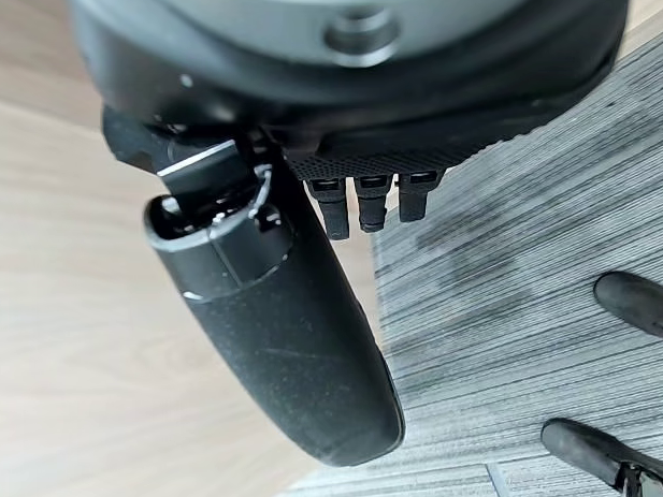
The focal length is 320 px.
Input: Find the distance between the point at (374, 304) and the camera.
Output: Roughly 68.3 centimetres.
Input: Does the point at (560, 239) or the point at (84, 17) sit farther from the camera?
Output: the point at (560, 239)
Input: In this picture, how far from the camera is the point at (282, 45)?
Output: 4.5 centimetres.
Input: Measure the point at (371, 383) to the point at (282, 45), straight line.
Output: roughly 7.7 centimetres
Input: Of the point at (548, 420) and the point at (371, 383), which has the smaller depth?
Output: The closer one is the point at (371, 383).
